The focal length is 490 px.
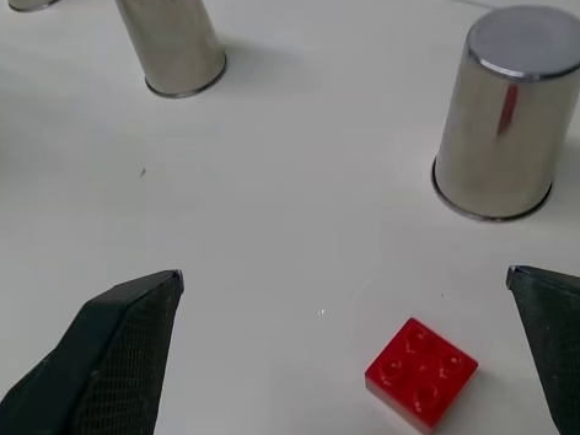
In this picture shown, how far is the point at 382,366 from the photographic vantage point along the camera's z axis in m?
0.176

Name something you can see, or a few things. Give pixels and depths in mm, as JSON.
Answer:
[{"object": "small red block", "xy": [423, 374], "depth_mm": 173}]

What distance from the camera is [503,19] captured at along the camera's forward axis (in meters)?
0.194

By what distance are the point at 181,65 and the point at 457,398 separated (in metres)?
0.251

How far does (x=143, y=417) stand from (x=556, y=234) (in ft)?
0.677

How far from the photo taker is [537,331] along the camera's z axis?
91 mm

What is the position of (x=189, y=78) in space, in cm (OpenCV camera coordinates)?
(-6.5, -9.0, 32.0)

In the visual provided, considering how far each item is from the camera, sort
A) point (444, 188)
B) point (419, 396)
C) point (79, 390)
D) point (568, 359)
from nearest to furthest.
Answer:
point (79, 390) → point (568, 359) → point (419, 396) → point (444, 188)

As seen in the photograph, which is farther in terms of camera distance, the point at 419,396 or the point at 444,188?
the point at 444,188

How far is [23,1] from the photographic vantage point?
1.377ft

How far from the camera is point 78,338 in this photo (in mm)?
68

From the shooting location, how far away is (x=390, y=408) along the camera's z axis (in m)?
0.183

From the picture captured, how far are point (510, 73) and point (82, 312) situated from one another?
170 millimetres

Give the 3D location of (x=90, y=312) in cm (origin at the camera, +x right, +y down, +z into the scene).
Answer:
(-3.1, 1.5, 7.4)

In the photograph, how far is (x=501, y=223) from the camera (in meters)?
0.229

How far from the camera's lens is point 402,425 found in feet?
0.582

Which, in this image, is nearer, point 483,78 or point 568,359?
point 568,359

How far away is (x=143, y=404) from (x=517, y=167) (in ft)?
0.612
